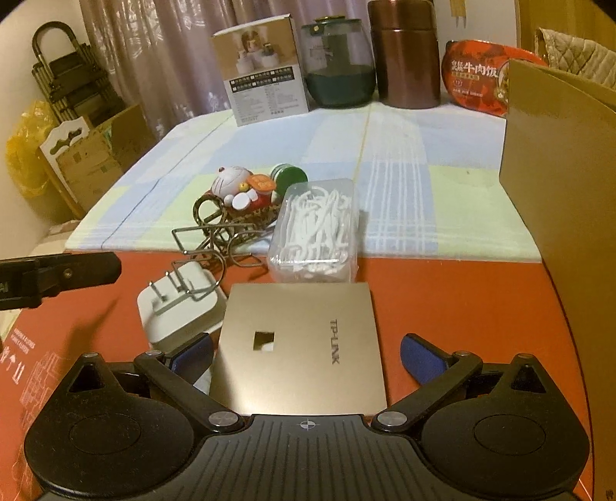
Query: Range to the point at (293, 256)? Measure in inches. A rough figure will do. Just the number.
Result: 8
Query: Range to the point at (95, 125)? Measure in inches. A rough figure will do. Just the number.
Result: 46
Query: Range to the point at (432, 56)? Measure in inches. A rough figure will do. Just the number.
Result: 13
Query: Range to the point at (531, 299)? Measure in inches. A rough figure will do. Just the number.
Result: 6
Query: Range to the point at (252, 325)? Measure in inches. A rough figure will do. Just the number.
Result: 6
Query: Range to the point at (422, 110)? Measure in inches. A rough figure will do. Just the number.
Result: 15
